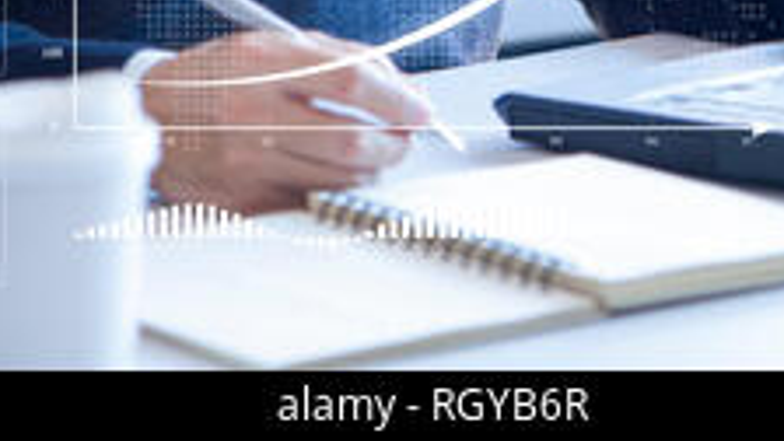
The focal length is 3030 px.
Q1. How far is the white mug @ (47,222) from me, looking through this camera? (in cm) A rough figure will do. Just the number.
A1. 98

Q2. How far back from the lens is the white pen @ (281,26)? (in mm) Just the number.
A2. 1207

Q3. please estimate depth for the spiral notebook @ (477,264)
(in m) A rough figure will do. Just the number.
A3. 1.11

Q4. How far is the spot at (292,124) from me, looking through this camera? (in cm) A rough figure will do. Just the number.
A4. 119

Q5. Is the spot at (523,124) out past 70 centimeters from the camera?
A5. yes

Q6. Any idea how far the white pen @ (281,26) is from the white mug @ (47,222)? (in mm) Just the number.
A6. 247

